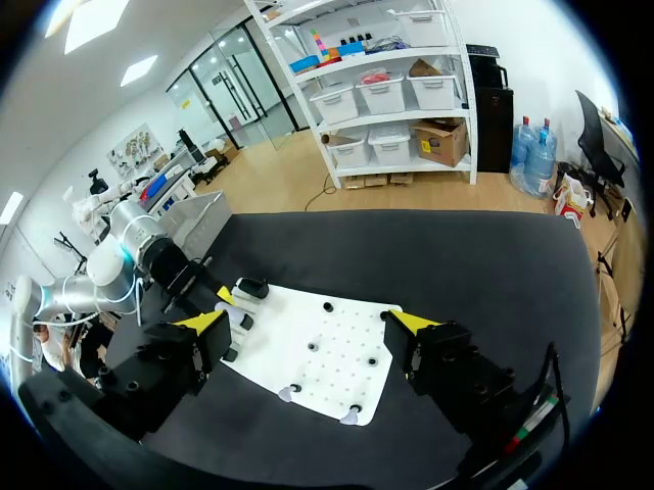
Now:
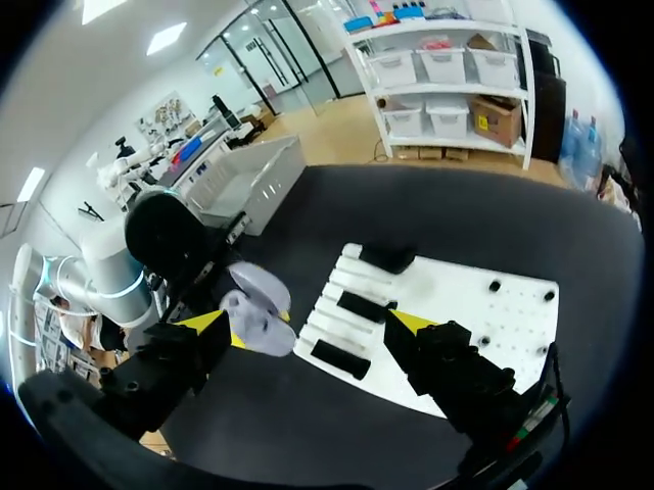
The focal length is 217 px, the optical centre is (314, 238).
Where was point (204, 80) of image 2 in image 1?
[173, 112]
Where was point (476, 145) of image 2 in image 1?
[420, 168]
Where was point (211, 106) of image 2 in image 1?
[177, 140]
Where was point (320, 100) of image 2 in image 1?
[279, 134]
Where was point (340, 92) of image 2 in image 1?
[299, 124]
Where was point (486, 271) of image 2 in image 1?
[322, 295]
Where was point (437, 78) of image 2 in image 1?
[378, 109]
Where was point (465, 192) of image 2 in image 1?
[332, 232]
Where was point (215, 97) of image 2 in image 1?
[181, 131]
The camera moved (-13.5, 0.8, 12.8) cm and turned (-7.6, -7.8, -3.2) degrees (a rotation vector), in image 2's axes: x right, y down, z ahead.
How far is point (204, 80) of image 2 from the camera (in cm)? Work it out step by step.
In image 1: (173, 112)
Lens distortion: too large to triangulate
Depth ≈ 318.8 cm
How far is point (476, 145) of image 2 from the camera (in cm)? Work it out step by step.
In image 1: (420, 168)
Lens distortion: too large to triangulate
Depth ≈ 108.3 cm
